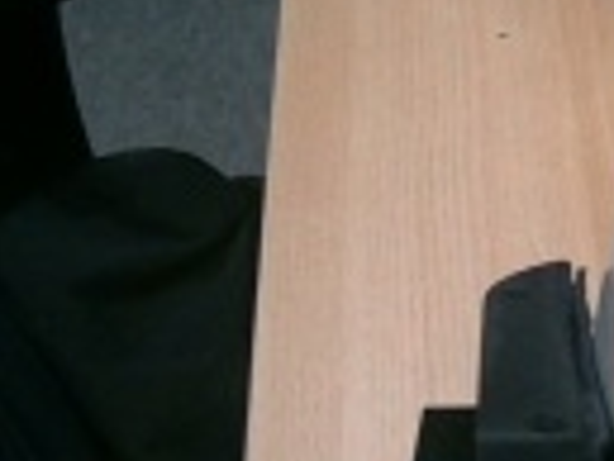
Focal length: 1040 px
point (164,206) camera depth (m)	0.330
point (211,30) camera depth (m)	1.328
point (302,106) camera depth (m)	0.294
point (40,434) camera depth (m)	0.291
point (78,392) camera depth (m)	0.299
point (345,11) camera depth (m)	0.313
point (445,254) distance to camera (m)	0.248
